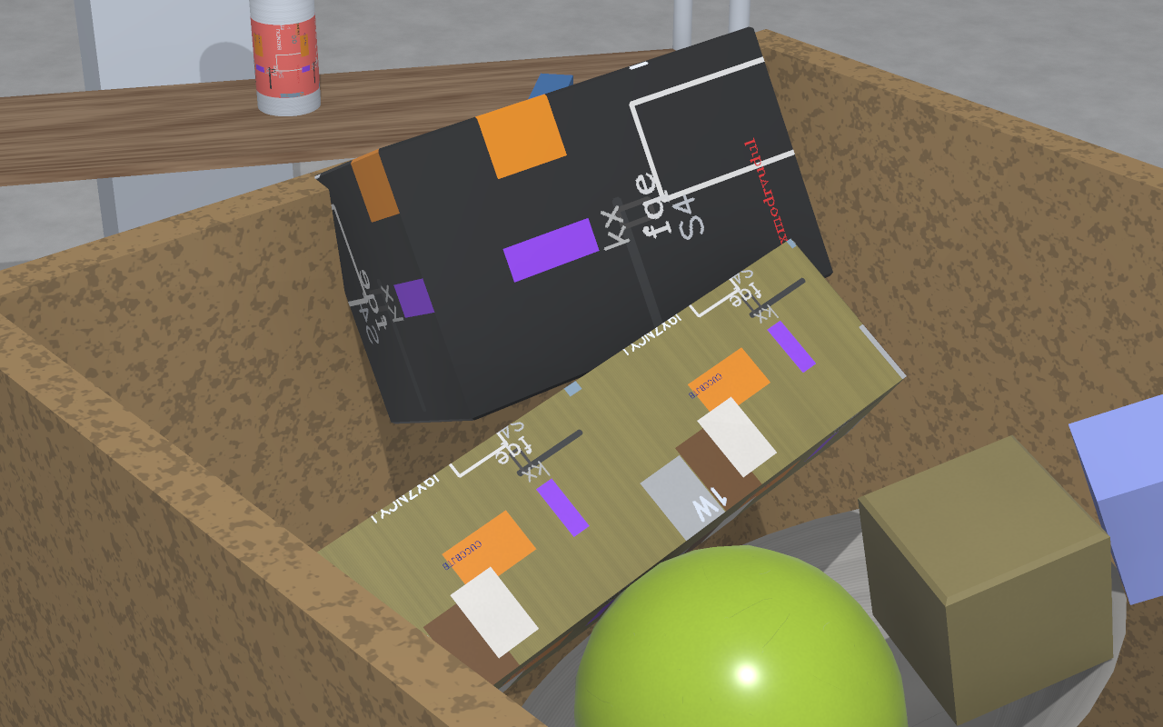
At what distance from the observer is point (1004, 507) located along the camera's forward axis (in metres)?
0.460

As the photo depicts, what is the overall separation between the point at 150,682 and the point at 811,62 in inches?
11.89

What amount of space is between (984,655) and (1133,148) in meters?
2.378

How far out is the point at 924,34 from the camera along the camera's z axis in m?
3.114

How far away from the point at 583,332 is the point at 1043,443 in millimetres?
167

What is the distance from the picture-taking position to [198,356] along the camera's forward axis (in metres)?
0.522

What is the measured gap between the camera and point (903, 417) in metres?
0.638

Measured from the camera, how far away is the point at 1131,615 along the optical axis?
23.24 inches

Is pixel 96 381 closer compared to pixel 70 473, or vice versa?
pixel 70 473

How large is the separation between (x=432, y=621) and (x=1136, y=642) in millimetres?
251

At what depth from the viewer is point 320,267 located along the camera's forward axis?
0.538 meters

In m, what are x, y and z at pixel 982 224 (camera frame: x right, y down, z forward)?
(0.121, -0.042, 0.585)

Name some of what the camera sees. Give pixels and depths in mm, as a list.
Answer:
- cube (988, 578): 443 mm

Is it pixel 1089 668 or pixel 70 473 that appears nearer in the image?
pixel 70 473

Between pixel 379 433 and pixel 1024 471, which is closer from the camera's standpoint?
pixel 1024 471

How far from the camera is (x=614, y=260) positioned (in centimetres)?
51.8

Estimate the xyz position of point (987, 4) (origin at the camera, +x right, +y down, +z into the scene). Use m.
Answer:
(0.680, -0.602, 3.246)

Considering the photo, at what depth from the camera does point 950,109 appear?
22.97 inches
